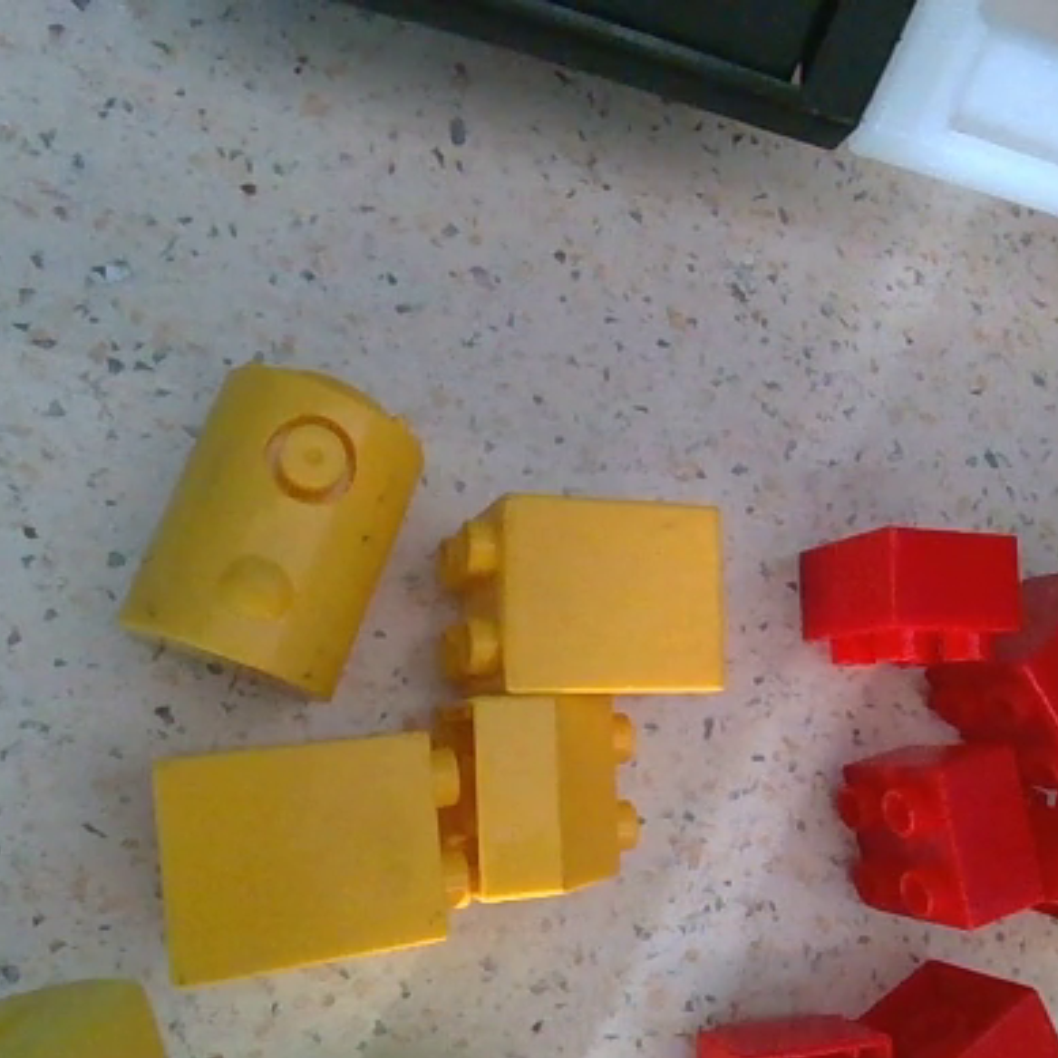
the yellow brick at pixel <588, 596> breadth: 31mm
max dimension of the yellow brick at pixel <588, 596>: 45mm
the yellow brick at pixel <588, 596> distance from viewpoint: 171mm
